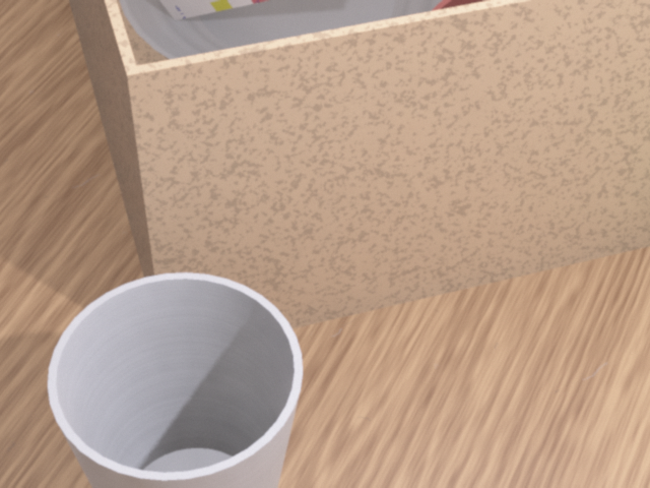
the depth at pixel (208, 45)? Answer: approximately 72 cm
Looking at this photo, what's the depth of pixel (631, 224)? Answer: approximately 62 cm
Distance of pixel (187, 487) from the lens? Answer: approximately 43 cm
Pixel (446, 408) from pixel (187, 487), distance? Answer: approximately 17 cm
What is the distance between the camera and pixel (464, 0)? Answer: approximately 62 cm
